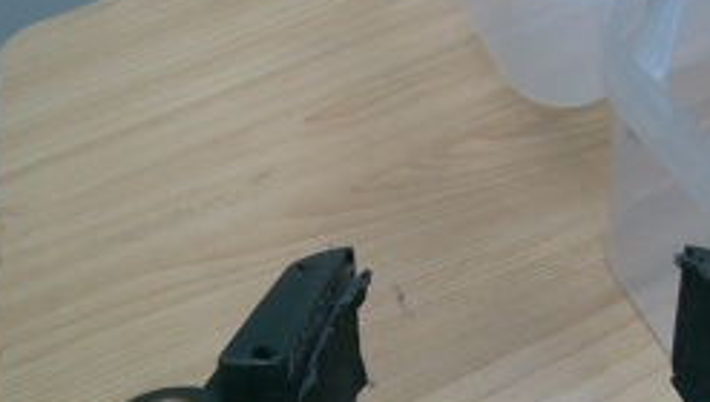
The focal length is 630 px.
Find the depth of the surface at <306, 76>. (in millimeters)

About 350 mm

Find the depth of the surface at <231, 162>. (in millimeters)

About 323 mm

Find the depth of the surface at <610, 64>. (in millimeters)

About 163 mm

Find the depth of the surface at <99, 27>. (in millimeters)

About 429 mm

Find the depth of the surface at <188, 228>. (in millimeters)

About 303 mm

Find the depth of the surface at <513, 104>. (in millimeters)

About 297 mm

